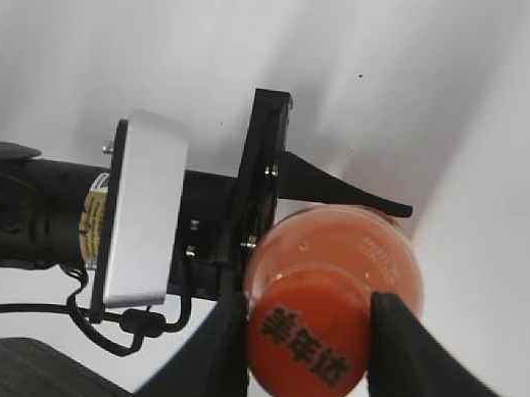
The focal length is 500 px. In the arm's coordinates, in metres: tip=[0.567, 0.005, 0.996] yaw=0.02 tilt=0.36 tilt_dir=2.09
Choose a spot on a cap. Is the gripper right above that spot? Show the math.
Cap: at (308, 348)
Spot straight below the gripper: (311, 330)
Error right in the image ≈ 0.002 m
Error up in the image ≈ 0.000 m
Image right, in the arm's axes = (cos(yaw), sin(yaw)) = (cos(0.02), sin(0.02)) = (1.000, 0.020)
Image up, in the arm's axes = (-sin(yaw), cos(yaw)) = (-0.020, 1.000)
Move = error right · image right + error up · image up = 0.002 · (1.000, 0.020) + 0.000 · (-0.020, 1.000) = (0.002, 0.000) m
Target = tip + move = (0.567, 0.005) + (0.002, 0.000) = (0.569, 0.005) m
Length of the move = √(0.002² + 0.000²) = 0.002 m
Lined up (within 0.02 m)? 0.002 < 0.02, so yes
